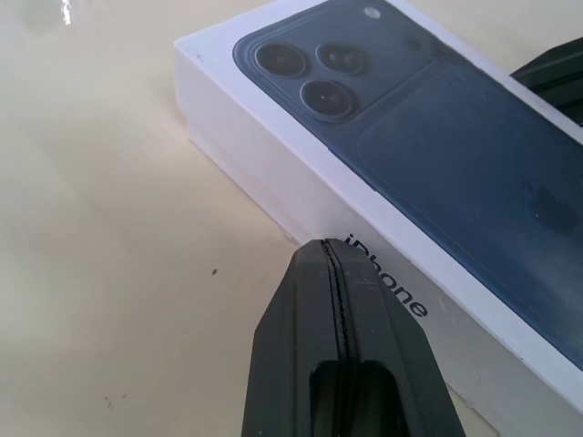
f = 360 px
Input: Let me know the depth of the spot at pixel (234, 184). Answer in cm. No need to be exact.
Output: 13 centimetres
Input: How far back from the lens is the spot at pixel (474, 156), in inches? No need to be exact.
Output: 4 inches
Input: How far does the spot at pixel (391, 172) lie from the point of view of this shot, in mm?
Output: 93 millimetres
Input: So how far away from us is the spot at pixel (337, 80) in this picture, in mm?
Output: 107 millimetres
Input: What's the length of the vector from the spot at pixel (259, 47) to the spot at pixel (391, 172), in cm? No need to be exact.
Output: 5 centimetres
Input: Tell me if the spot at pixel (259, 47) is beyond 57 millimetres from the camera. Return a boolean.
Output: true
